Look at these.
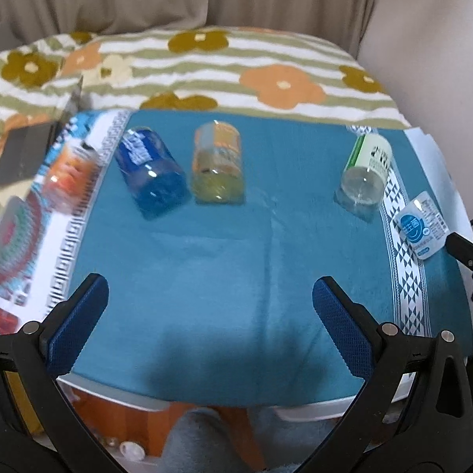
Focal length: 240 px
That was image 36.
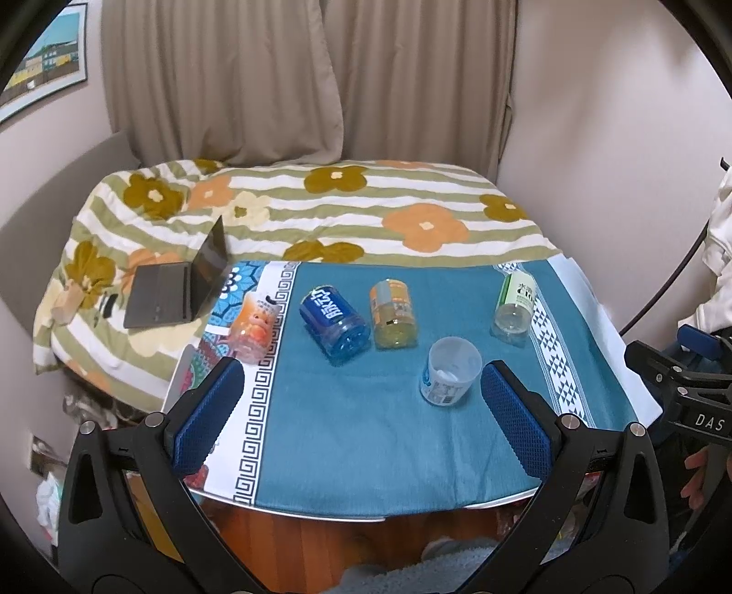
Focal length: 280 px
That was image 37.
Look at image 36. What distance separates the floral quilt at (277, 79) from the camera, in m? 0.735 metres
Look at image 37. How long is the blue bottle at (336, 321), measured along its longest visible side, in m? 0.107 metres
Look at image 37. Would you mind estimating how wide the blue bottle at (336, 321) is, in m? 0.068 metres
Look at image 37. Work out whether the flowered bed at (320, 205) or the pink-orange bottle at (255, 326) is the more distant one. the flowered bed
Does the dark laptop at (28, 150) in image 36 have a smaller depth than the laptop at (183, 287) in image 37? yep
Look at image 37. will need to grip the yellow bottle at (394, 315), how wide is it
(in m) 0.055 metres
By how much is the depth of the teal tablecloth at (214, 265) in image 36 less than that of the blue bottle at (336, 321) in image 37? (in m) 0.091 metres
